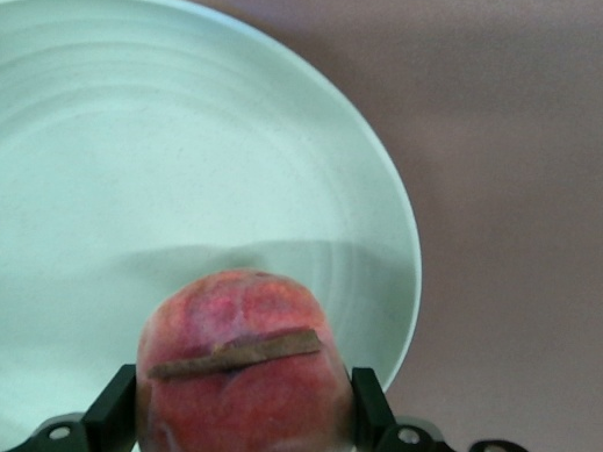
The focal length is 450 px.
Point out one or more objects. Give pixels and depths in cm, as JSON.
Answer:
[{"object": "peach", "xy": [245, 380], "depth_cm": 12.4}]

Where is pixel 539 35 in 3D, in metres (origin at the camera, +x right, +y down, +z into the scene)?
(0.087, -0.070, 0.166)

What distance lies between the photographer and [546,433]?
0.254 metres

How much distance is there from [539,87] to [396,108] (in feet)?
0.182

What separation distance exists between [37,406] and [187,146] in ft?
0.481

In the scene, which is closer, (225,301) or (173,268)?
(225,301)

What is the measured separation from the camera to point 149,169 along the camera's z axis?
16.9 cm

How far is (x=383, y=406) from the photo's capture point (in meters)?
0.127

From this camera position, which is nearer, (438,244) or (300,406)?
(300,406)

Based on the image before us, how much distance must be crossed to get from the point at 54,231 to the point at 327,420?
0.423 feet

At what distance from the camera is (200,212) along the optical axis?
179 mm

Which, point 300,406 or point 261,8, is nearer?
point 300,406

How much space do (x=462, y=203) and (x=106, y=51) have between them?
0.148 m

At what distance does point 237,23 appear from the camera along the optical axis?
0.131m

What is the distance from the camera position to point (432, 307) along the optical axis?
0.212m

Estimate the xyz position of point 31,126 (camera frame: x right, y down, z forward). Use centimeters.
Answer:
(-9.8, -3.6, 15.7)

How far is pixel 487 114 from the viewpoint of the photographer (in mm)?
177

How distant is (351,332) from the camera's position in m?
0.201
